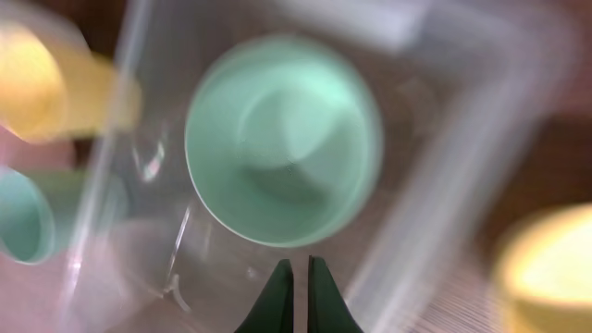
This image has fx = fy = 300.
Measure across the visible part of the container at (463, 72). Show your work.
Physical size ≈ 38.0 cm
Opposite edges: (92, 165), (511, 167)
Size in the image = √((511 − 92)² + (167 − 165)²) = 419 px
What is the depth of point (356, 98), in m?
0.224
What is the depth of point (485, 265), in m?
0.207
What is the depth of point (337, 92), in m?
0.228
